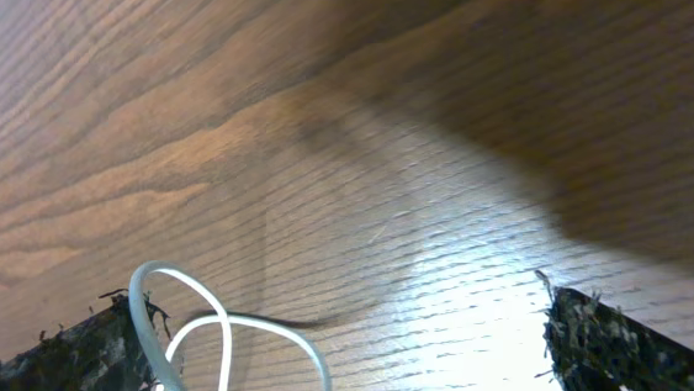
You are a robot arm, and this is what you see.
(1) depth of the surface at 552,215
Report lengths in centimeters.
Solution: Estimated at 11.9 cm.
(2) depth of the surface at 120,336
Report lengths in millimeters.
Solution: 84 mm.
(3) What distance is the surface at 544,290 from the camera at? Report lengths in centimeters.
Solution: I'd estimate 12.4 cm.
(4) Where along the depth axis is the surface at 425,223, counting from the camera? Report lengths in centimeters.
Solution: Its depth is about 13.5 cm.
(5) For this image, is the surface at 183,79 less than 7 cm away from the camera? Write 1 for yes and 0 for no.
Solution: 0
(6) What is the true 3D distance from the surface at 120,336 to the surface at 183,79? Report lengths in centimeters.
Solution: roughly 11.4 cm
